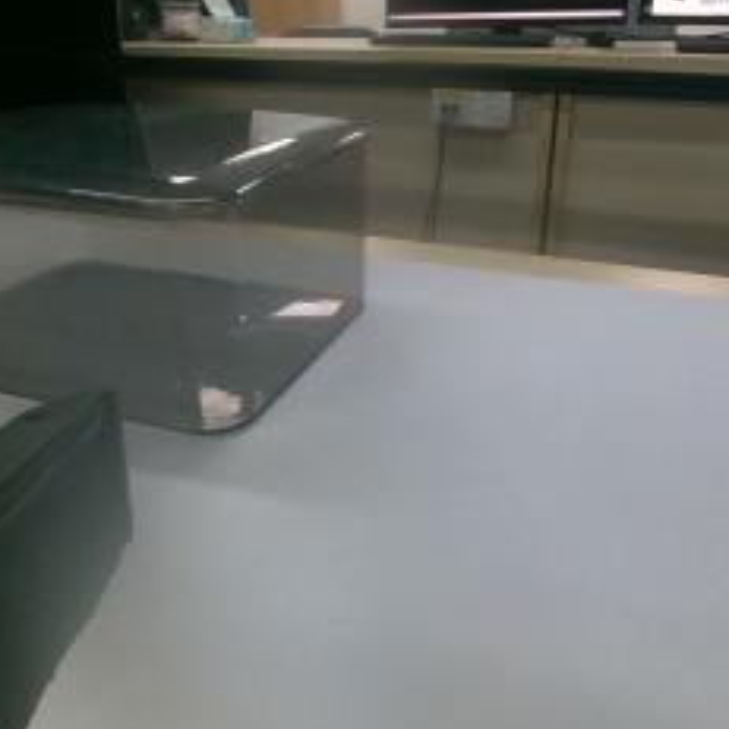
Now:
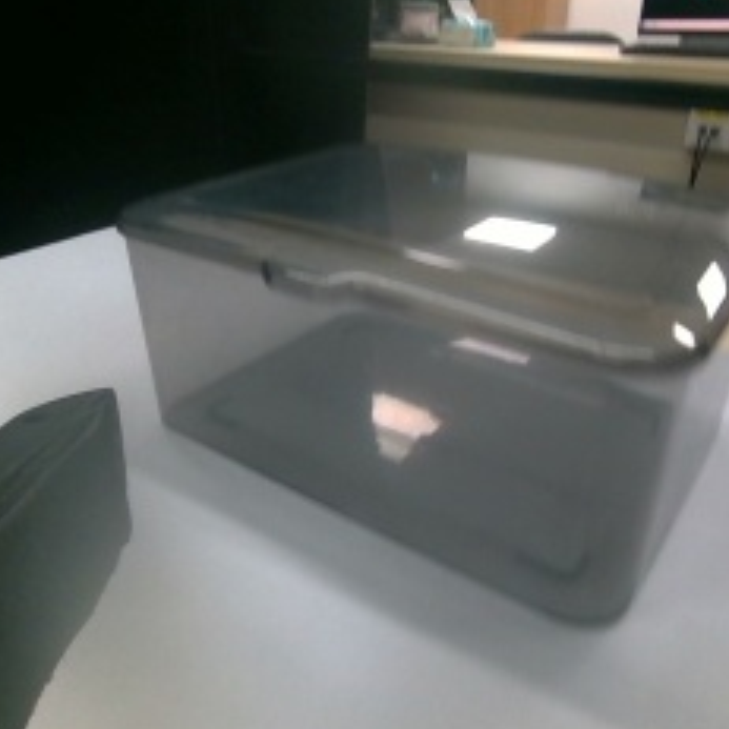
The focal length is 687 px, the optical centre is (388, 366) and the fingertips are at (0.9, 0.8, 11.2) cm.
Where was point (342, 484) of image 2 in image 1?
[29, 378]
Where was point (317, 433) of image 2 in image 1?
[5, 346]
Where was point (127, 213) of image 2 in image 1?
out of view
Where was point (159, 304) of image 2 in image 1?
out of view
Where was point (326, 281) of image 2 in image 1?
out of view
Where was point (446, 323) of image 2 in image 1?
[60, 213]
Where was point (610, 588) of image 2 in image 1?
[233, 408]
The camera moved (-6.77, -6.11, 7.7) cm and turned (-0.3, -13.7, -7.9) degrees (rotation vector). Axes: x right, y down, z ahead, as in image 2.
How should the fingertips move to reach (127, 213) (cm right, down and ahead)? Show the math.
In image 1: out of view, so can't triangulate
Estimated depth ≈ 27.8 cm
Right of the camera = (x − centre x) × depth / focal length = (127 − 388) × 27.8 / 687 = -10.6 cm
Down from the camera = (y − centre y) × depth / focal length = (213 − 366) × 27.8 / 687 = -6.2 cm
From the fingertips = (right, down, depth) − fingertips = (-10.6, -6.2, 27.8) − (0.9, 0.8, 11.2) = (-11.5, -7.0, 16.6) cm
Would closing now pinch that exact spot? no
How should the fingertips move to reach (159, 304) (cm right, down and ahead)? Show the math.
In image 1: out of view, so can't triangulate
Estimated depth ≈ 28.6 cm
Right of the camera = (x − centre x) × depth / focal length = (159 − 388) × 28.6 / 687 = -9.5 cm
Down from the camera = (y − centre y) × depth / focal length = (304 − 366) × 28.6 / 687 = -2.6 cm
From the fingertips = (right, down, depth) − fingertips = (-9.5, -2.6, 28.6) − (0.9, 0.8, 11.2) = (-10.4, -3.4, 17.4) cm
Would closing now pinch that exact spot? no
